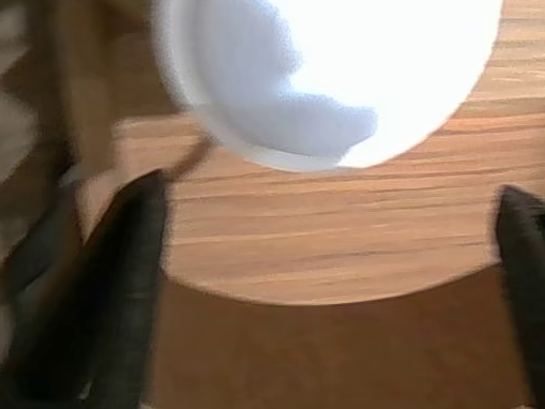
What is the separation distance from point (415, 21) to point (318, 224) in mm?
231

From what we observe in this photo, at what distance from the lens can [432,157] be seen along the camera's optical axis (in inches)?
15.12

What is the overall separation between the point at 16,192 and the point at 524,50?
0.824 m

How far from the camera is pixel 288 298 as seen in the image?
41.4cm

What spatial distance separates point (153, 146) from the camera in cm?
34.0

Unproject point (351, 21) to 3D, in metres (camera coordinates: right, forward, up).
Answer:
(0.019, 0.165, 0.043)

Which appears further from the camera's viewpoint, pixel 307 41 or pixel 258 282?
pixel 258 282

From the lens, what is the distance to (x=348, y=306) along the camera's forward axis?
422mm

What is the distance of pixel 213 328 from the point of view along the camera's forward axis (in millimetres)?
377

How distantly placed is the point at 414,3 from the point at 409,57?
0.042 ft

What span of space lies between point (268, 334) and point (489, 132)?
0.166m

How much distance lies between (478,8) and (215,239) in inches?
9.36

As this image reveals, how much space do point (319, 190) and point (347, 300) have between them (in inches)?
3.17

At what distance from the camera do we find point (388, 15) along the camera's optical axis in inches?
6.54

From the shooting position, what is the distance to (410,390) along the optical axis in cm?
36.9

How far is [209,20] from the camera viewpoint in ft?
0.523

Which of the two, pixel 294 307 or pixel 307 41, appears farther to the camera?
pixel 294 307

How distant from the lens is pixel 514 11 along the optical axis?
0.751 ft

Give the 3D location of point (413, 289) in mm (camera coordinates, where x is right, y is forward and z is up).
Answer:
(86, 426, -52)

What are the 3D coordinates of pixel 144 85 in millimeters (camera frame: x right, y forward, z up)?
(-54, 297, 51)
